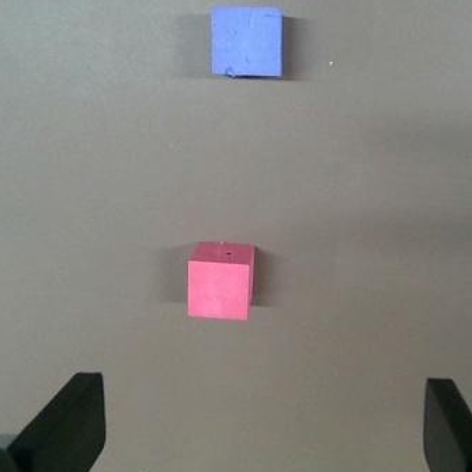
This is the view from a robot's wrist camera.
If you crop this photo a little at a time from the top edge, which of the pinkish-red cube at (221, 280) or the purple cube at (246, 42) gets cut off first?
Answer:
The purple cube
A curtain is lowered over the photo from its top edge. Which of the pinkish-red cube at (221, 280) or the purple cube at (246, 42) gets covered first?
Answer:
The purple cube
